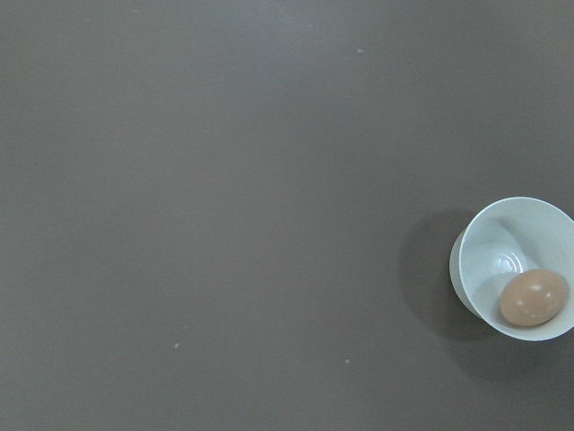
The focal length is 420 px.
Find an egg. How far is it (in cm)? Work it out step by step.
Pixel: (534, 295)
Opposite edges: (509, 322), (557, 273)
Span in pixels = sqrt((557 - 509)**2 + (322 - 273)**2) = 69 px
True span ~ 5.9 cm
Distance from the camera = focal length * true span / span in pixels = 420 * 5.9 / 69 = 35.9 cm
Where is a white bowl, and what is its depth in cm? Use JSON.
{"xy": [518, 235], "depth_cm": 39.1}
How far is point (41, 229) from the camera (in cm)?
37.6
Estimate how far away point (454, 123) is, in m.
0.429
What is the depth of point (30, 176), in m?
0.384
